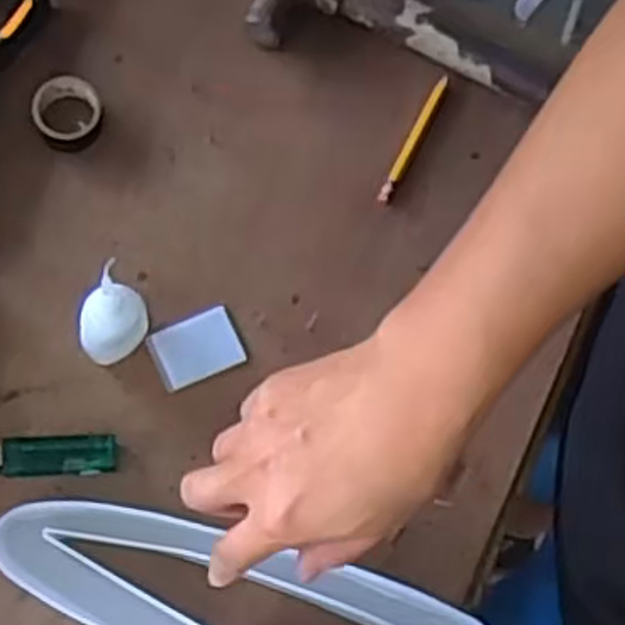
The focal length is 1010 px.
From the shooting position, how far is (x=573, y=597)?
606mm

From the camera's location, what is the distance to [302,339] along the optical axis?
644 mm

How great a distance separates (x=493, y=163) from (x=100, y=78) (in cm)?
26.4

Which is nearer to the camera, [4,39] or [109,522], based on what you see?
[109,522]

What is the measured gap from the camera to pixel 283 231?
665mm

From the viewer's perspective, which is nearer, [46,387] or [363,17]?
[46,387]

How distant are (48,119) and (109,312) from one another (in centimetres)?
16.3

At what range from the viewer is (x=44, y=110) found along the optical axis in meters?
0.655

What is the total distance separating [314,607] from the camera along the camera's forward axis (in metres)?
0.584

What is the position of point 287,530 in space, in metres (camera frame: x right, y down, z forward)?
(-0.012, 0.101, 0.464)

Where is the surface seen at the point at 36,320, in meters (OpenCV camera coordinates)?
(-0.174, 0.005, 0.625)

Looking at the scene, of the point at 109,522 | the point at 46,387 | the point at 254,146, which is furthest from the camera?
the point at 254,146

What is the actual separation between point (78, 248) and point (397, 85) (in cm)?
23.7

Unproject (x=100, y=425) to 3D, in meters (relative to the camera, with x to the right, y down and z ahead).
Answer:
(-0.131, 0.070, 0.610)

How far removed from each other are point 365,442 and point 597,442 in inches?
7.15

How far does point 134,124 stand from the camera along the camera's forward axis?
66.9 cm

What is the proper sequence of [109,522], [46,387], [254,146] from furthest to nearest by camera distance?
[254,146] → [46,387] → [109,522]

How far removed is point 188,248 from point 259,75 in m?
0.133

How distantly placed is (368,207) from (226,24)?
16.4cm

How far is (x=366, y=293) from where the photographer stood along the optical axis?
0.661 metres

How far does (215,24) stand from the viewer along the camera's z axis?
713 millimetres

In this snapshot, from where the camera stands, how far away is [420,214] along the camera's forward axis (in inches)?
26.90

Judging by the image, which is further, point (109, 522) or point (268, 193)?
point (268, 193)
